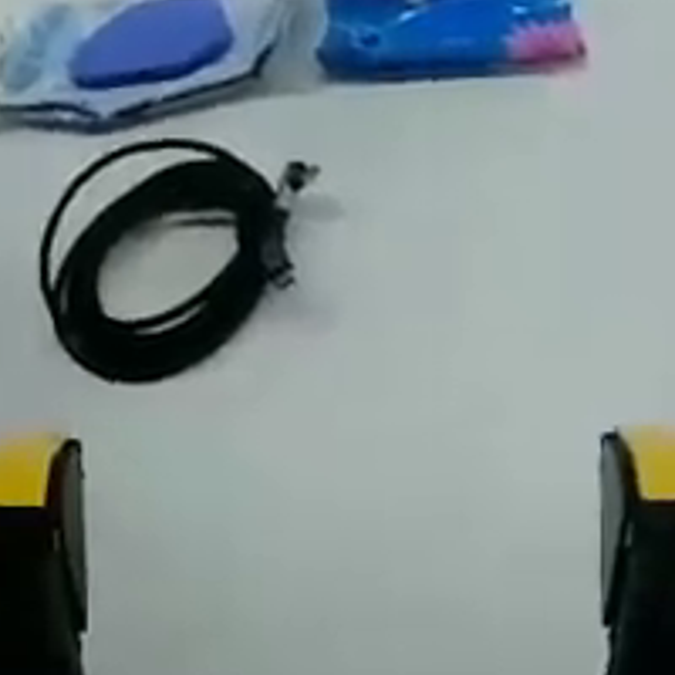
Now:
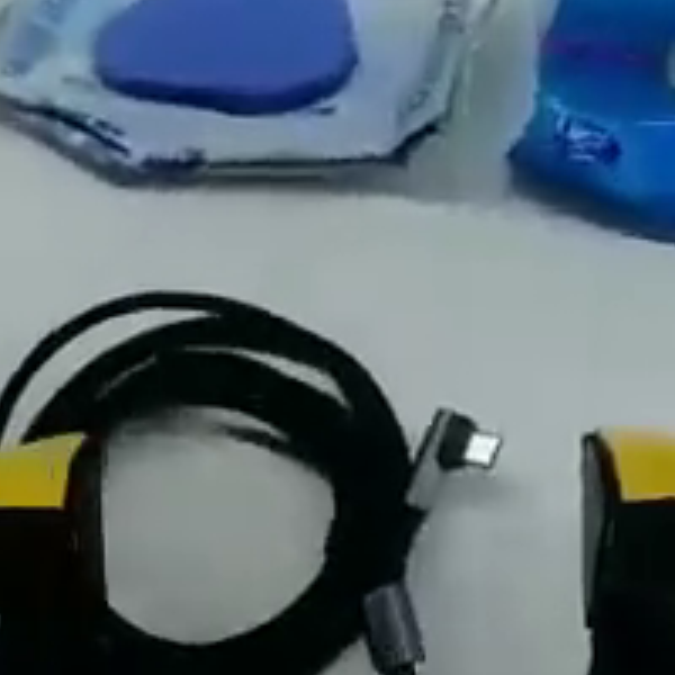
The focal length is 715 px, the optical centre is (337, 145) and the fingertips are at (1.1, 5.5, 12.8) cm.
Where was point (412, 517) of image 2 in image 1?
[282, 215]
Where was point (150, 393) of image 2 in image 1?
[128, 219]
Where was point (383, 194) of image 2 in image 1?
[253, 97]
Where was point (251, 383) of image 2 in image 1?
[184, 192]
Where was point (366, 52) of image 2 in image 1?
[236, 28]
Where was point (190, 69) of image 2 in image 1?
[131, 62]
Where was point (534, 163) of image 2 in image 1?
[332, 57]
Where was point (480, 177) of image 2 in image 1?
[306, 73]
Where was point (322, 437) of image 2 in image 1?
[227, 199]
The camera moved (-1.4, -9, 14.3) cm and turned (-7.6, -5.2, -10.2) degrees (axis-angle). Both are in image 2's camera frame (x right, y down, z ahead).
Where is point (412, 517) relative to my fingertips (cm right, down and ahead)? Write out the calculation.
Match in image 1: (282, 215)
Lens distortion: too large to triangulate
Depth by eye ≈ 13.4 cm
Right of the camera ≈ 1.6 cm
Down from the camera ≈ 7.8 cm
From the fingertips = (right, down, depth) - fingertips = (1.6, 7.8, 13.4) - (1.1, 5.5, 12.8) = (0.5, 2.3, 0.6) cm
Would closing now pinch that exact spot? no
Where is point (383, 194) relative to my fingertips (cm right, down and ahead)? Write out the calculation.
Match in image 1: (253, 97)
Lens distortion: small
Without the rotation = (253, 97) rotated by (7.6, 5.2, 10.2) degrees = (335, -7)
Disparity in y = -7 - 194 = -201 px
Pixels from centre = -7 - 145 = -152 px
Depth = (focal length · move down - pixels from centre · move ahead) / disparity = (715 · (-9) - (-152) · 14.3) / (-201) = (-6435 - (-2173.6)) / (-201) = -4261.4 / (-201) = 21.2 cm
Right of the camera = (x - centre x) · depth / focal length = (383 - 337) · 21.2 / 715 = 1.4 cm
Down from the camera = (y - centre y) · depth / focal length = (194 - 145) · 21.2 / 715 = 1.5 cm
From the fingertips = (right, down, depth) - fingertips = (1.4, 1.5, 21.2) - (1.1, 5.5, 12.8) = (0.3, -4.0, 8.4) cm
Would closing now pinch that exact spot? no
